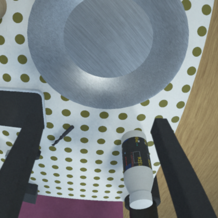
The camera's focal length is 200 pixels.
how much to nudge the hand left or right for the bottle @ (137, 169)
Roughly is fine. Should be 6 centimeters to the right.
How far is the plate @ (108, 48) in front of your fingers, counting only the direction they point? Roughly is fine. 13 centimeters.
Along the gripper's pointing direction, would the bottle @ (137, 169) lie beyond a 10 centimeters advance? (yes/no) No
